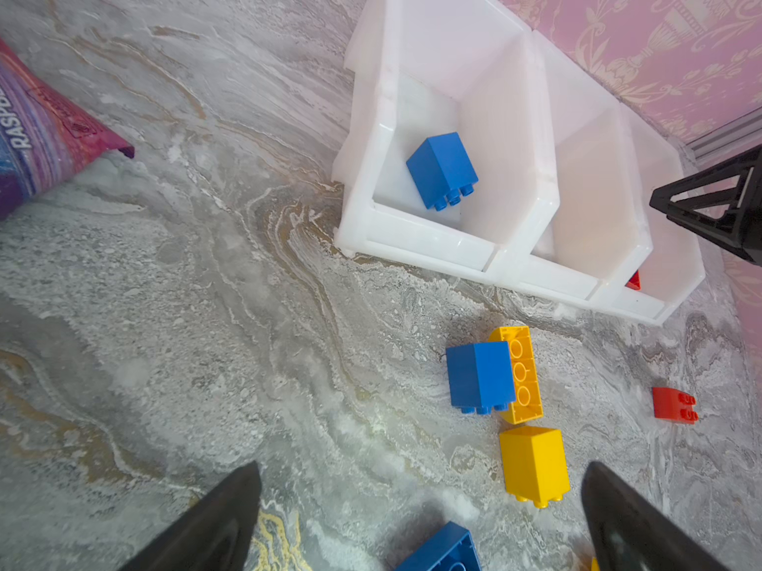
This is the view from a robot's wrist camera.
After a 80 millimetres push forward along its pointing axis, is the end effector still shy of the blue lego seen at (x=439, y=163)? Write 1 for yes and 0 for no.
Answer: 1
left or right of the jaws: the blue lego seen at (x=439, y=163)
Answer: Right.
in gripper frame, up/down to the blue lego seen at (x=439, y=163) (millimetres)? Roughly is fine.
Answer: 57 millimetres up.
